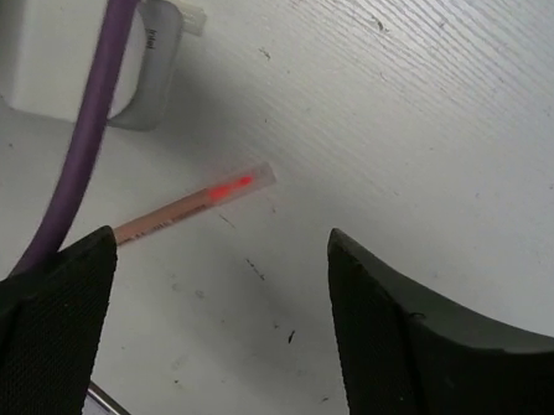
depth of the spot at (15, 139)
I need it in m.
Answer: 0.302 m
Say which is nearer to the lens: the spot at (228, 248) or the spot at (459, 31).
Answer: the spot at (459, 31)
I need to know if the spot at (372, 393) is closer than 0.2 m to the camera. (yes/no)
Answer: yes
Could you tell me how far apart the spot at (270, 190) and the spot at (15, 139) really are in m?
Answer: 0.171 m
